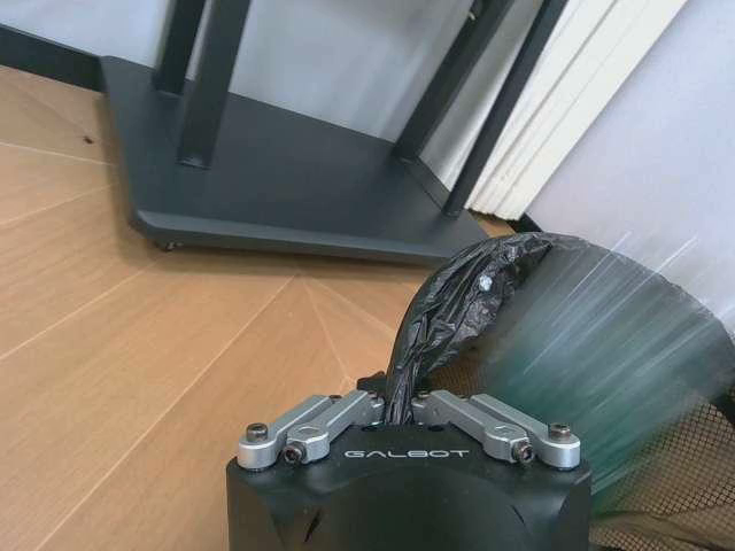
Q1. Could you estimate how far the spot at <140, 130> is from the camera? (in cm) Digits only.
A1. 60.9

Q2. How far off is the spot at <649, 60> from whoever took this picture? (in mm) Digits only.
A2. 1077

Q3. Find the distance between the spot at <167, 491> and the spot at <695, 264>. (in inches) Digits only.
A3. 43.8

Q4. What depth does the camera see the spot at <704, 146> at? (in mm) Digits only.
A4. 991

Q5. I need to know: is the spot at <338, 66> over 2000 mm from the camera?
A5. No

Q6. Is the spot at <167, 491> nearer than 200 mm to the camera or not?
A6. No

